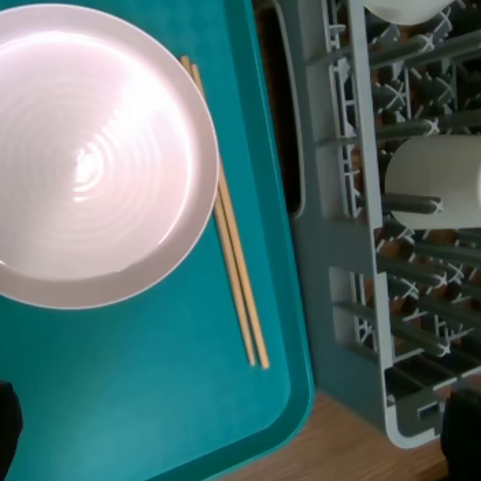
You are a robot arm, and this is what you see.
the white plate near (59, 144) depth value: 287 millimetres.
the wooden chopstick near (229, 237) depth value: 340 millimetres.
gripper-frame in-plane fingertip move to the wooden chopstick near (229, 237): 3 millimetres to the left, 70 millimetres down.
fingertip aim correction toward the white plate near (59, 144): 112 millimetres to the left, 6 millimetres up.
